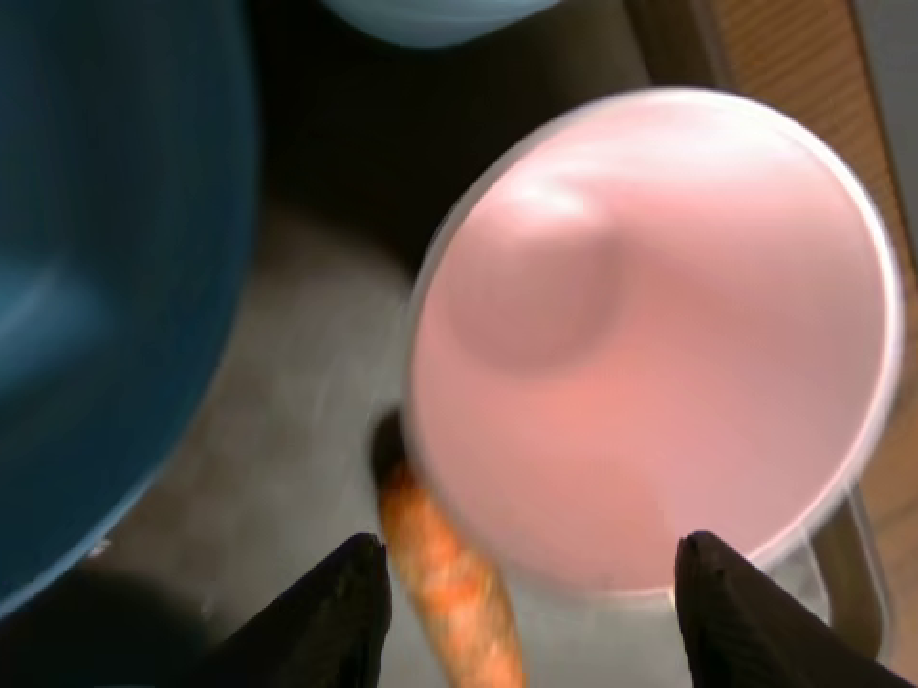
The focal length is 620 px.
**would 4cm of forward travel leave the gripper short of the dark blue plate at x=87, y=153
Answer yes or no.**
yes

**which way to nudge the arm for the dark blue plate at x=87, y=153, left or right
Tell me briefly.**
Hmm, left.

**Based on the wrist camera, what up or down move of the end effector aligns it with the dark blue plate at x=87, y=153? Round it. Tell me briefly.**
Looks like 5cm up.

